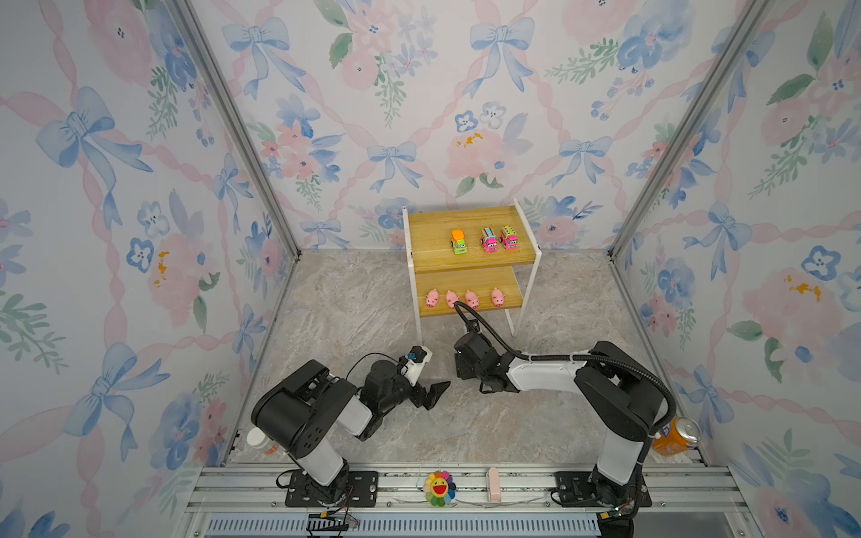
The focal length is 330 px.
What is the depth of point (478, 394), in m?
0.900
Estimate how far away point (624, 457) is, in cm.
57.8
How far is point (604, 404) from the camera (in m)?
0.493
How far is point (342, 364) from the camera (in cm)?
95.3
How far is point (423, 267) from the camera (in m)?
0.738
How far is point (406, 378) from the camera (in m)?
0.808
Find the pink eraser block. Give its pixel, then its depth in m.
(495, 492), 0.727 m
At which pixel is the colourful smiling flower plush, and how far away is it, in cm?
(440, 487), 75.6 cm
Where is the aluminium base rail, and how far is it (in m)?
(527, 509), 0.737 m
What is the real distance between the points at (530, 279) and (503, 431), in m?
0.387
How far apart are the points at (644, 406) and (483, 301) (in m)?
0.456
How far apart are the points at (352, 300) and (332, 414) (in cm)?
63.0
